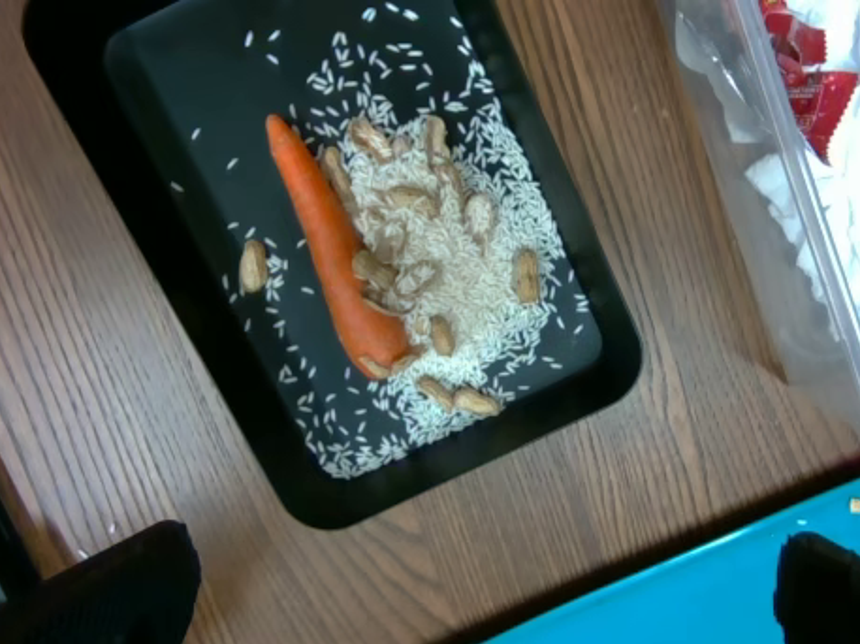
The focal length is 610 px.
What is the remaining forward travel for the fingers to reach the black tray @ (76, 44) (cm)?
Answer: Estimated 25.1 cm.
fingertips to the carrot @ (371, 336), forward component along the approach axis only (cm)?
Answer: 20.3 cm more.
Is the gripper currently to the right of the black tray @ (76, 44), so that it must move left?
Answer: yes
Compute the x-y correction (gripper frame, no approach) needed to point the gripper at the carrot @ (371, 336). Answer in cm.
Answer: Go 5.9 cm to the left and 5.9 cm down.
